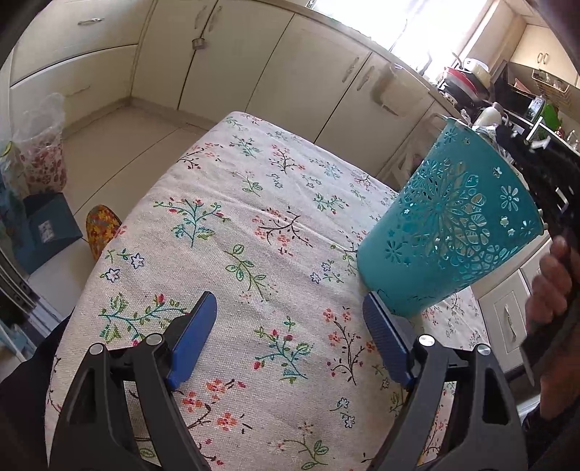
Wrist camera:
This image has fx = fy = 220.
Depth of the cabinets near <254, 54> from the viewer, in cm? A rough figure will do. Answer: About 74 cm.
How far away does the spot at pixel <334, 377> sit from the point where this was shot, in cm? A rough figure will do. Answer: About 12 cm.
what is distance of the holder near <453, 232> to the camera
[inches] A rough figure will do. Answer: About 5 in.
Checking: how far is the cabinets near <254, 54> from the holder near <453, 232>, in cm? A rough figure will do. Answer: About 103 cm.
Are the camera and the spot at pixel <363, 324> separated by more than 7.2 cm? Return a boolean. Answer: True
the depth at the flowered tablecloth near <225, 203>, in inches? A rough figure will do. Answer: About 7 in.
